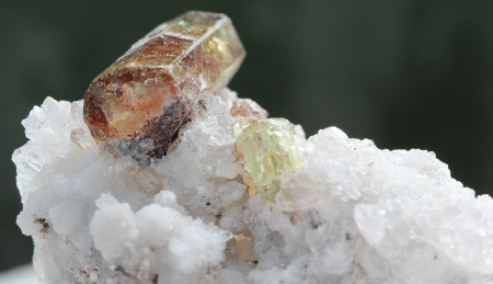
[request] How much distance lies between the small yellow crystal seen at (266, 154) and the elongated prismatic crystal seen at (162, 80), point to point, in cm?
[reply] 0.8 centimeters.
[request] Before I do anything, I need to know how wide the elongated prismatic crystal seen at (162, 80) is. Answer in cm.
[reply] 0.6 centimeters.
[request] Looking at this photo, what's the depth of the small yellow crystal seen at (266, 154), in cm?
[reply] 4.8 centimeters.
